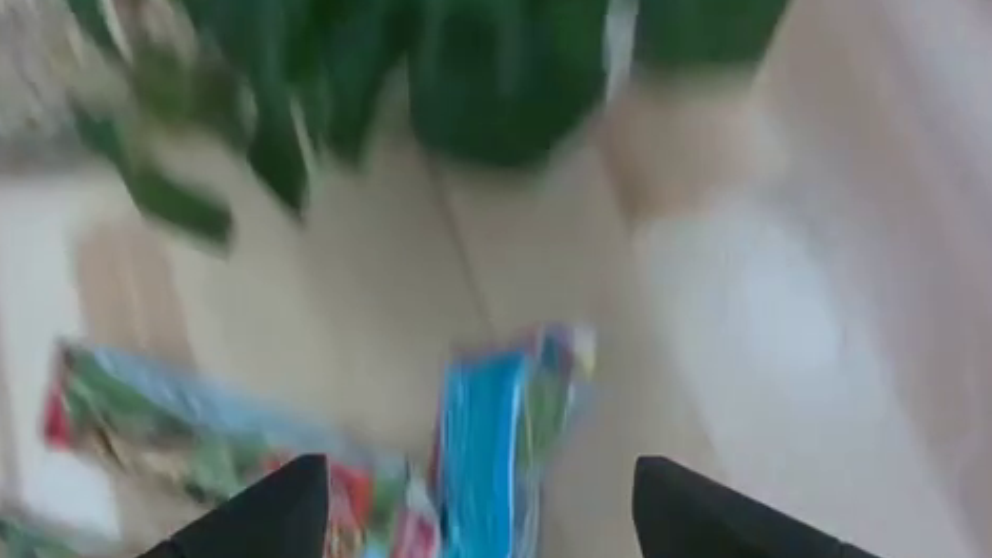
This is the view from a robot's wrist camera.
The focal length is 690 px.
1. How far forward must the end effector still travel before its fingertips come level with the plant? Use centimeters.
Approximately 0.9cm.
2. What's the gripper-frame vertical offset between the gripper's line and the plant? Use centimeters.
6.4cm up relative to the gripper axis.
